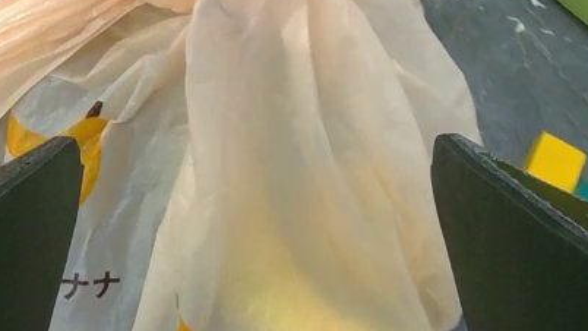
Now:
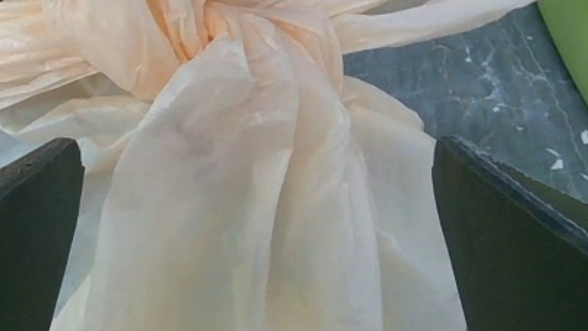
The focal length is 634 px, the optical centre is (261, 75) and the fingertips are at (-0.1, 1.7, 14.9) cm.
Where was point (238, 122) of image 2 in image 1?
out of view
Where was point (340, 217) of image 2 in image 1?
[356, 46]
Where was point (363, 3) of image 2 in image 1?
out of view
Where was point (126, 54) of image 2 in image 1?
out of view
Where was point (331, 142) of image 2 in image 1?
out of view
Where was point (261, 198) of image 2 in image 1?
[295, 53]
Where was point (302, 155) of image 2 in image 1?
[315, 7]
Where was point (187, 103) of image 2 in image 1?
out of view
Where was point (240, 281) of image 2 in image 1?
[301, 129]
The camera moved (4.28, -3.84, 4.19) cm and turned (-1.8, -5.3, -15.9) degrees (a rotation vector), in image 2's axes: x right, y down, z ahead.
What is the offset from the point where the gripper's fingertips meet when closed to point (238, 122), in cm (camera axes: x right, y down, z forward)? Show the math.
Match in image 1: out of view, so can't triangulate
Depth by eye ≈ 16.5 cm
Right of the camera = (x - centre x) · depth / focal length = (238 - 261) · 16.5 / 634 = -0.6 cm
Down from the camera = (y - centre y) · depth / focal length = (122 - 75) · 16.5 / 634 = 1.2 cm
Offset = (right, down, depth) - fingertips = (-0.6, 1.2, 16.5) - (-0.1, 1.7, 14.9) = (-0.5, -0.5, 1.6) cm
Would closing now pinch that exact spot? maybe
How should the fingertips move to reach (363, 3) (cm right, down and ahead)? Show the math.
Match in image 1: out of view, so can't triangulate
Depth by eye ≈ 19.8 cm
Right of the camera = (x - centre x) · depth / focal length = (363 - 261) · 19.8 / 634 = 3.2 cm
Down from the camera = (y - centre y) · depth / focal length = (3 - 75) · 19.8 / 634 = -2.2 cm
Offset = (right, down, depth) - fingertips = (3.2, -2.2, 19.8) - (-0.1, 1.7, 14.9) = (3.3, -3.9, 4.9) cm
Would closing now pinch that exact spot? no
